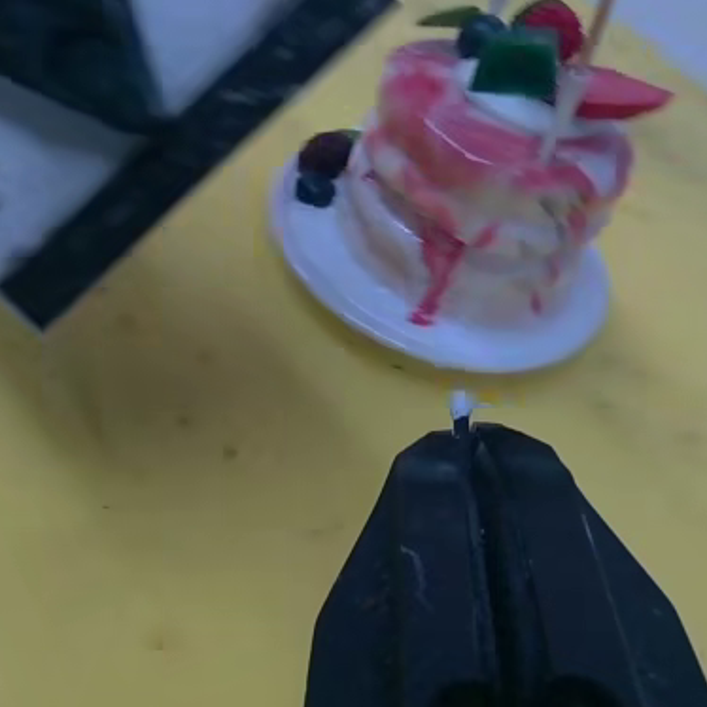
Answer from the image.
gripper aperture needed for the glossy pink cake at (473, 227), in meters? My estimate is 0.077 meters.
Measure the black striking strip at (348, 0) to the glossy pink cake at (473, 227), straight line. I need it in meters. Close to 0.099 meters.
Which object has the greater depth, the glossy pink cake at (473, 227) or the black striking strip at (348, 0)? Probably the glossy pink cake.
